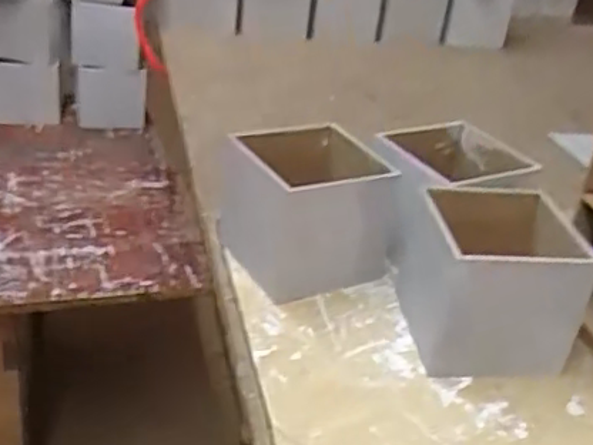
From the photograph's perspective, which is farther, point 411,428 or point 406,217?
point 406,217

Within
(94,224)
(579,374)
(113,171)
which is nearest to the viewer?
(579,374)

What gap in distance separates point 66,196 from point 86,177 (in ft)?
0.235

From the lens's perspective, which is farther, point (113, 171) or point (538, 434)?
point (113, 171)

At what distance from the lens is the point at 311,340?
0.641m

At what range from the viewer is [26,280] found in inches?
38.80

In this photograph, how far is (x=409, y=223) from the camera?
682 millimetres

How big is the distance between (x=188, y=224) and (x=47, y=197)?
21.9cm

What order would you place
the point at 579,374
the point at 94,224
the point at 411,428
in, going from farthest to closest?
the point at 94,224 → the point at 579,374 → the point at 411,428

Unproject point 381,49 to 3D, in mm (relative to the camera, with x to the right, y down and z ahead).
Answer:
(149, -304, 1390)

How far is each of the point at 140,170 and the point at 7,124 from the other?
0.874 feet

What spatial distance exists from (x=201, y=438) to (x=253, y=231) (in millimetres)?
531

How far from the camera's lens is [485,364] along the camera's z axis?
0.639 metres

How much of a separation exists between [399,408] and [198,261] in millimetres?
574

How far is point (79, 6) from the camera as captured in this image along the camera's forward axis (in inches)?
51.37

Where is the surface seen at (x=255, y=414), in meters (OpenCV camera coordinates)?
(-0.029, 0.137, 0.567)

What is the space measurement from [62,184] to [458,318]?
0.791 m

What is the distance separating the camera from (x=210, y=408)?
121.9cm

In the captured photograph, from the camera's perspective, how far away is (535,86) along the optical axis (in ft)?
5.051

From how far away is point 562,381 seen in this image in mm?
631

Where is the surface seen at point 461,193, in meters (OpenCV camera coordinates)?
(0.140, -0.025, 0.673)

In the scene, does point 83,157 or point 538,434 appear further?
point 83,157

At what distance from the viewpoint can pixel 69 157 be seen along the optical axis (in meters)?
1.296
